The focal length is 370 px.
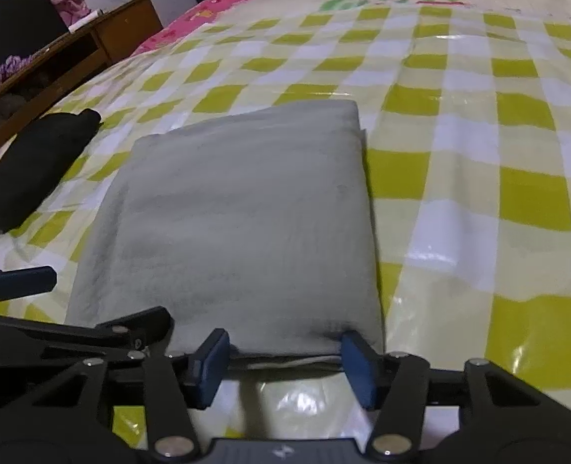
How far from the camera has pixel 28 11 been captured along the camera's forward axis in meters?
1.19

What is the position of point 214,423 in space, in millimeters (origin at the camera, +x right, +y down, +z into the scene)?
(-34, 90, 156)

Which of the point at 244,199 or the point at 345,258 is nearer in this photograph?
the point at 345,258

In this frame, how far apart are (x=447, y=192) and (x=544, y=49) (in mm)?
343

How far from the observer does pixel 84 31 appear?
119.4 cm

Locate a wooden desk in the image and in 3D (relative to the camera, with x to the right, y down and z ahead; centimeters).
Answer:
(38,80), at (-99.9, -63.4, 117.3)

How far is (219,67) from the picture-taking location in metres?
0.51

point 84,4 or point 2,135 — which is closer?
point 2,135

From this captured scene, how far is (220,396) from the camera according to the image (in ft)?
0.53

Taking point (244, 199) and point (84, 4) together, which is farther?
point (84, 4)

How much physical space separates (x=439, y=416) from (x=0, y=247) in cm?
47.4

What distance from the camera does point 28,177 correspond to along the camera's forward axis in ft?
1.44

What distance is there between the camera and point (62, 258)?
29.5cm

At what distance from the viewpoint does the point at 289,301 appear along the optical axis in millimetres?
161

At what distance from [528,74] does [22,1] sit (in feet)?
6.42

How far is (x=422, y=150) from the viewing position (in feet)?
0.85

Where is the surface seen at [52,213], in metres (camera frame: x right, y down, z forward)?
(-0.280, -0.026, 0.382)

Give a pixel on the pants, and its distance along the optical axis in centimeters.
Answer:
(237,224), 19.7 centimeters

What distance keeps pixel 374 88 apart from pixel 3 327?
36.2 cm
